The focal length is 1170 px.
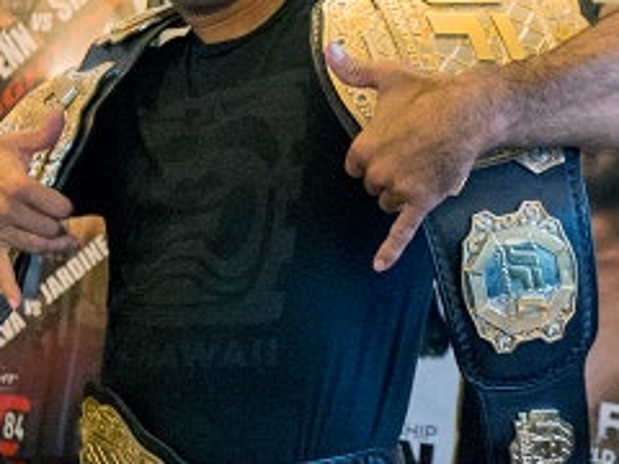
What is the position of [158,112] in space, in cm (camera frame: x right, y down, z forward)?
(-15, -12, 113)

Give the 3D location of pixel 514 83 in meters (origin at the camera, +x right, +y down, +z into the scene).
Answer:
(0.15, -0.11, 0.88)

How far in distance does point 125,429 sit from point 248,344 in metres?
0.16

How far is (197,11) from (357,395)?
0.40 metres

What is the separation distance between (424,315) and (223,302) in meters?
0.19

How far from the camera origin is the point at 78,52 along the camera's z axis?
6.41 feet

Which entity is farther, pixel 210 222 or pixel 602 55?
pixel 210 222

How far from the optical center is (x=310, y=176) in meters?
1.03

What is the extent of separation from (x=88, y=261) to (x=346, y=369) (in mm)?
948

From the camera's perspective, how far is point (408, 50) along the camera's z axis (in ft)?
3.11

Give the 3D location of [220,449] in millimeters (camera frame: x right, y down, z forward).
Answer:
(-80, 195, 1048)

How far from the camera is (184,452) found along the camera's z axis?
1.06 meters

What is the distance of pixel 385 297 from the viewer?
106 centimetres

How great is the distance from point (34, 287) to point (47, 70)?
1.21ft

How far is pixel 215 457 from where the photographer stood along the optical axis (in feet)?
3.44

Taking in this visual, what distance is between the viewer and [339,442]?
1.04 metres

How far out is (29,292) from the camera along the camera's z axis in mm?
1920

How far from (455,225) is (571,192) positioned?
0.33 feet

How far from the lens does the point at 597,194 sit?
1.60 m
